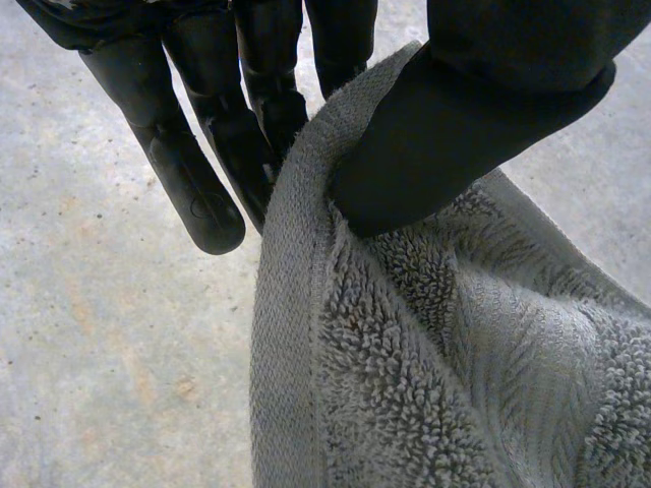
### the camera and pixel x=44, y=72 more than 190 centimeters apart?
[A] No
[B] Yes
[A] No

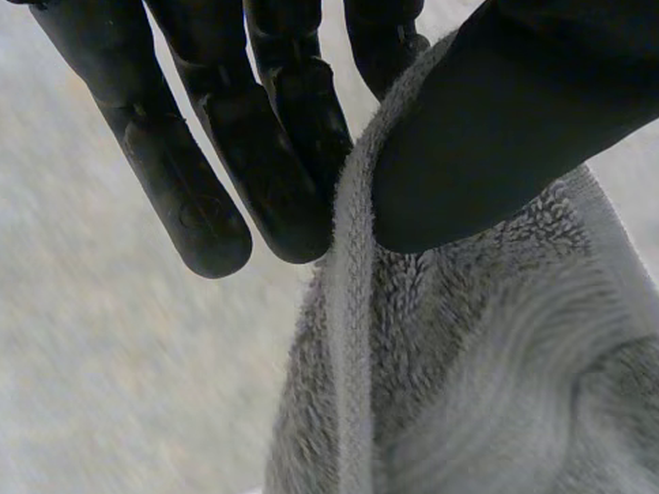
### the camera and pixel x=86, y=355 more than 27 centimeters apart?
[A] Yes
[B] No
[A] Yes

